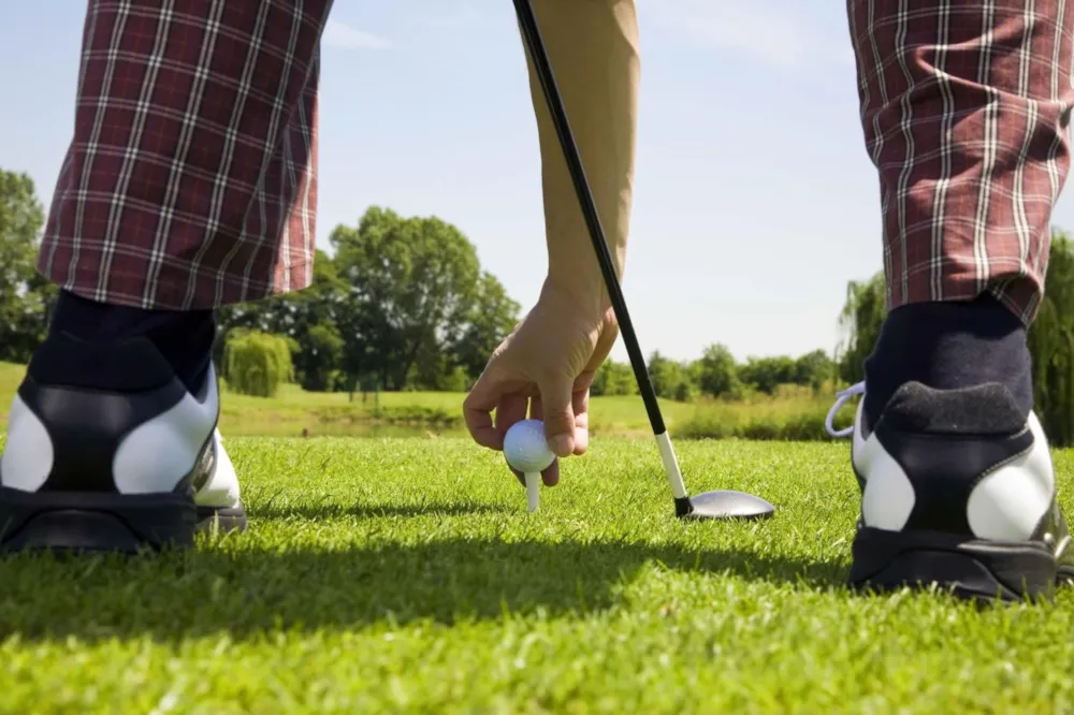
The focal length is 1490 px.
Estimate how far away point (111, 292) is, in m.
0.972
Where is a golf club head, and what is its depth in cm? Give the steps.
Location: (727, 506)
Edges: (679, 514), (774, 507)
Span in pixels = sqrt((774 - 679)^2 + (514 - 507)^2) = 95 px
Real span ≈ 8.7 cm
Depth = focal length * real span / span in pixels = 1490 * 8.7 / 95 = 136.5 cm
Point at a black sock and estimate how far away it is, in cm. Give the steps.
Location: (948, 352)
Edges: (867, 361), (1024, 344)
Span in pixels = sqrt((1024 - 867)^2 + (361 - 344)^2) = 158 px
Real span ≈ 10.4 cm
Depth = focal length * real span / span in pixels = 1490 * 10.4 / 158 = 98.1 cm
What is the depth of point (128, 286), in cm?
97.3
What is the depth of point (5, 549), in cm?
95.9
